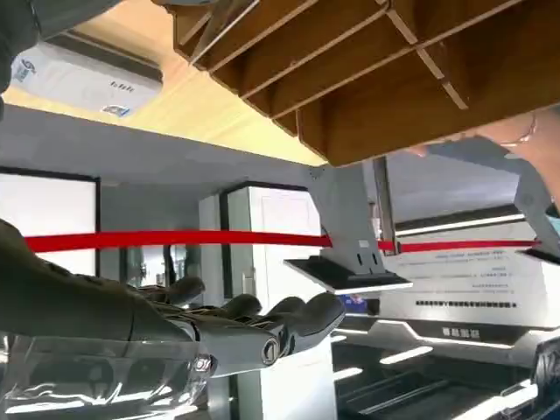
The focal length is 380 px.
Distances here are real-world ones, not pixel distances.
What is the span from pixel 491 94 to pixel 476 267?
675.9 centimetres

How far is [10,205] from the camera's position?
2.65 metres

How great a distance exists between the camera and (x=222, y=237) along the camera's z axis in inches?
52.53

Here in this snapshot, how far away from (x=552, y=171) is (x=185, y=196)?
3251 millimetres

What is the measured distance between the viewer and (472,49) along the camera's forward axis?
21.8cm

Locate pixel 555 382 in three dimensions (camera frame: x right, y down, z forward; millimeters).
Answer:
(2753, 1740, 4001)

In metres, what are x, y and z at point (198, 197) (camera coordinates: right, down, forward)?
(-0.808, -0.124, 3.669)

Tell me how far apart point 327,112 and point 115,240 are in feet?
3.29

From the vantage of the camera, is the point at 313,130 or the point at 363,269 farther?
the point at 363,269

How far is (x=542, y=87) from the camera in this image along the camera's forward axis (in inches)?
7.54

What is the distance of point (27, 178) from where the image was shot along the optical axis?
275.3 centimetres

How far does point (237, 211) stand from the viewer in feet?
10.88

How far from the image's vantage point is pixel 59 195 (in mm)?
2873

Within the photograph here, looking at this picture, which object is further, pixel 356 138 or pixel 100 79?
pixel 100 79

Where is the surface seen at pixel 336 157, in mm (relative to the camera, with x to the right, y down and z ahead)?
(39, -37, 273)

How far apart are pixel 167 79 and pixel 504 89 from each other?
1.022 feet

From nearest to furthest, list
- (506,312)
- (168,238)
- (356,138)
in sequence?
(356,138) < (168,238) < (506,312)

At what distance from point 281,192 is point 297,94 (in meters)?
3.18

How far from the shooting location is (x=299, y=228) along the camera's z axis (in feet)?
11.28

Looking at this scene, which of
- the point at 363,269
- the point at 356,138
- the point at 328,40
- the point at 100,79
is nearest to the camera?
the point at 328,40

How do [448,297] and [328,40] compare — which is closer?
[328,40]

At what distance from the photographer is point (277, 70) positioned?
0.21 metres

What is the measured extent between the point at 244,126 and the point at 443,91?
350 millimetres
